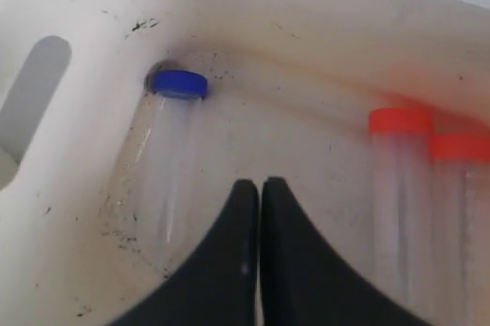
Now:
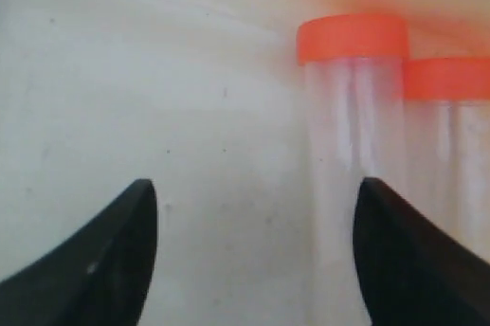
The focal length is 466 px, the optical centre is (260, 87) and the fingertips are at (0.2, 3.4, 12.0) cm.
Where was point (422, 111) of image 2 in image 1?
[442, 163]
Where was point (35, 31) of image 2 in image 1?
[234, 109]
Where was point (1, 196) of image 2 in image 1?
[214, 191]
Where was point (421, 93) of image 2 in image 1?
[439, 154]
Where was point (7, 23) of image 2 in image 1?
[222, 104]
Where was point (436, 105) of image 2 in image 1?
[449, 162]
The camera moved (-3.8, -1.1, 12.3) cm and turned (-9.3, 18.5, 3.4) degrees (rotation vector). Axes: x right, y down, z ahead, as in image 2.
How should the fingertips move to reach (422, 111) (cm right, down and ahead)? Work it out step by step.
In image 1: (442, 163)
Lens distortion: small
Corrected for the turn = (442, 163) rotated by (9.3, -18.5, -3.4) degrees = (283, 78)
Disparity in x = 283 - 422 = -139 px
Pixels from centre = 283 - 260 = 23 px
Depth = (focal length * move right - pixels from centre * move ahead) / disparity = (466 * (-3.8) - 23 * 12.3) / (-139) = (-1770.8 - 282.9) / (-139) = -2053.7 / (-139) = 14.8 cm
Right of the camera = (x - centre x) * depth / focal length = (422 - 260) * 14.8 / 466 = 5.1 cm
Down from the camera = (y - centre y) * depth / focal length = (111 - 87) * 14.8 / 466 = 0.8 cm
Offset = (right, down, depth) - fingertips = (5.1, 0.8, 14.8) - (0.2, 3.4, 12.0) = (4.9, -2.6, 2.8) cm
Between the fingers? no
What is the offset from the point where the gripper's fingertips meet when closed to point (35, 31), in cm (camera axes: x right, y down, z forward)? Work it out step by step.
In image 1: (234, 109)
Lens distortion: small, but there's too little parallax to triangulate reliably
Depth by eye ≈ 15.4 cm
Right of the camera = (x - centre x) * depth / focal length = (35 - 260) * 15.4 / 466 = -7.4 cm
Down from the camera = (y - centre y) * depth / focal length = (31 - 87) * 15.4 / 466 = -1.9 cm
Offset = (right, down, depth) - fingertips = (-7.4, -1.9, 15.4) - (0.2, 3.4, 12.0) = (-7.6, -5.3, 3.4) cm
Between the fingers? no
